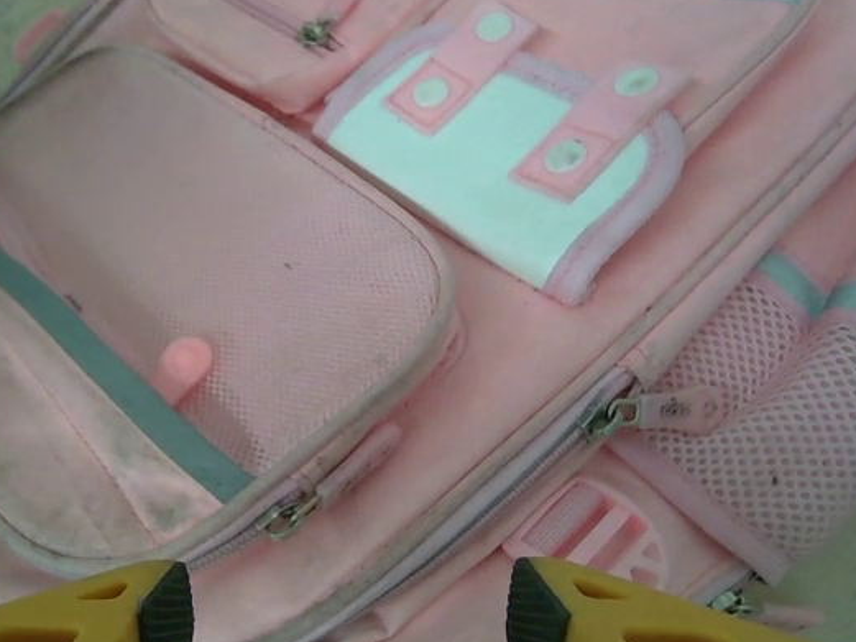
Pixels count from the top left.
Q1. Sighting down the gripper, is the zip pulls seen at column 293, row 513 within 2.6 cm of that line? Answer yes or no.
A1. No

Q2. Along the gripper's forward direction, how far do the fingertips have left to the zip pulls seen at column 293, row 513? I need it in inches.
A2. Something like 2 in.

